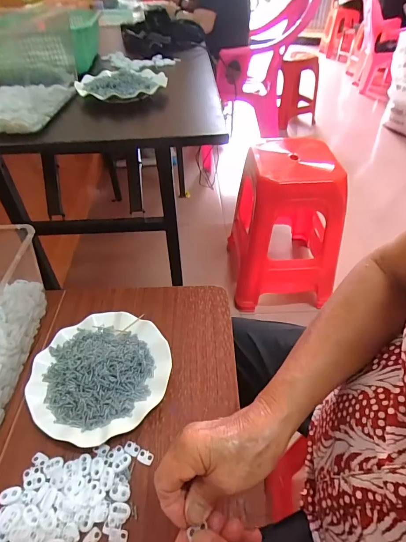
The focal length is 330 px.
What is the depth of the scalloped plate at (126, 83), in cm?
68.5
